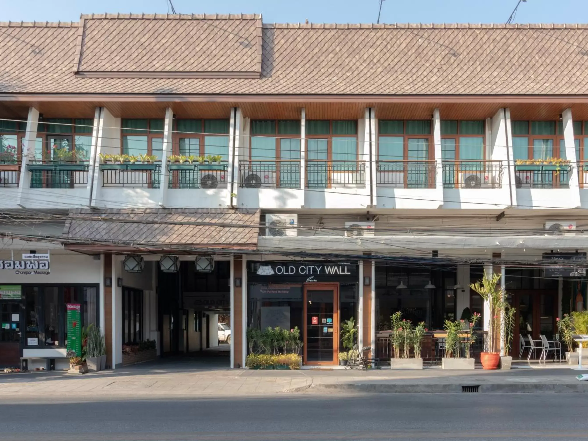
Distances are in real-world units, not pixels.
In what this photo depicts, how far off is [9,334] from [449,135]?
15.1m

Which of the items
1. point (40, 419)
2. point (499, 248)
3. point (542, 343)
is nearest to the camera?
point (40, 419)

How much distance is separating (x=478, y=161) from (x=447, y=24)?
4.73 m

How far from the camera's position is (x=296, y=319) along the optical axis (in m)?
20.7

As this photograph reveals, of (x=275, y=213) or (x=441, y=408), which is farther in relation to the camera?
(x=275, y=213)

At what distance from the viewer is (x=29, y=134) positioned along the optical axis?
2014cm

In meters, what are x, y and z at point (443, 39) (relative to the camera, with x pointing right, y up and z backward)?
(4.78, 5.79, -21.57)

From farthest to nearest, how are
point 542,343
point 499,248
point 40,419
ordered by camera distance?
point 542,343 > point 499,248 > point 40,419

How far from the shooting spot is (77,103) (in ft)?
65.2

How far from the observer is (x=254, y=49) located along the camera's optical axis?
69.2 ft

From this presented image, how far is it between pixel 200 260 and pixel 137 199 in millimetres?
2613

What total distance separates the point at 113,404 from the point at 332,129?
1154 centimetres

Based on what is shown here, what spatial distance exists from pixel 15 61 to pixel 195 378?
11.4m

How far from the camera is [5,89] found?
64.6 ft

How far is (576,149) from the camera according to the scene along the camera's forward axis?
21.3 meters

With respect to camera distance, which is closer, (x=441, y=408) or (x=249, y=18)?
(x=441, y=408)

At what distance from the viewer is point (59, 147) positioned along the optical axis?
21066mm

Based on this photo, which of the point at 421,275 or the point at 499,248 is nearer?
the point at 499,248

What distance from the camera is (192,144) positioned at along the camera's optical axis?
21.5 metres

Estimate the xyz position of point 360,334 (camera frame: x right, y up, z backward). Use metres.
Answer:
(2.00, -3.44, -20.35)

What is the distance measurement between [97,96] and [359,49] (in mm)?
8219

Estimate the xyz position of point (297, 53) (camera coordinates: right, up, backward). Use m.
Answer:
(0.10, 5.32, -21.38)

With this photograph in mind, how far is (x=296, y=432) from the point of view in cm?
1030
